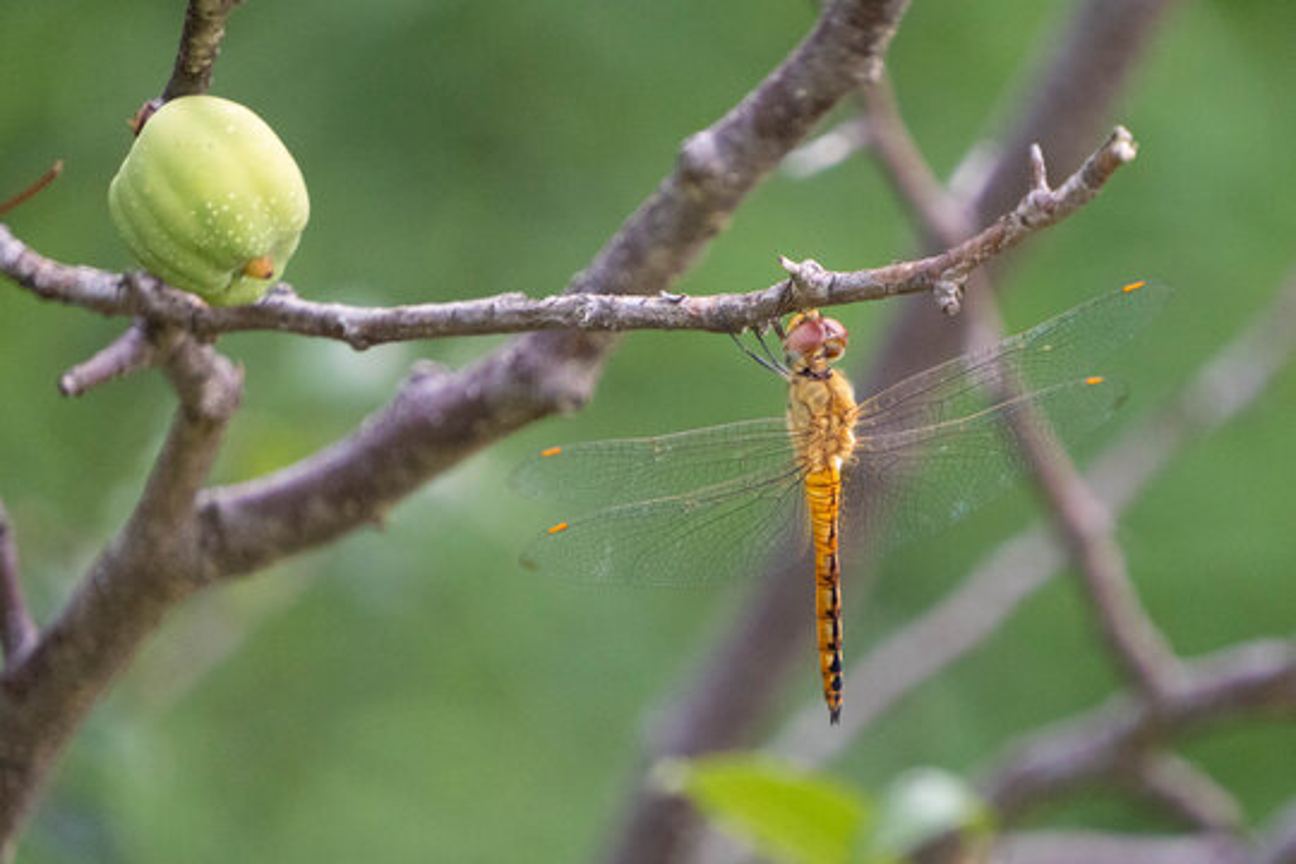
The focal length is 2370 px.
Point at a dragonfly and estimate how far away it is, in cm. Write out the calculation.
Pixel: (831, 464)
Endpoints: (524, 565), (1162, 301)
Apparent size = sqrt((1162 - 524)**2 + (565 - 301)**2) = 690 px
Physical size ~ 7.9 cm
Distance = focal length * physical size / apparent size = 2370 * 7.9 / 690 = 27.1 cm
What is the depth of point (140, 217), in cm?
18.7
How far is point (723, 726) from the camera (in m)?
0.32
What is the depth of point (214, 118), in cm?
18.5
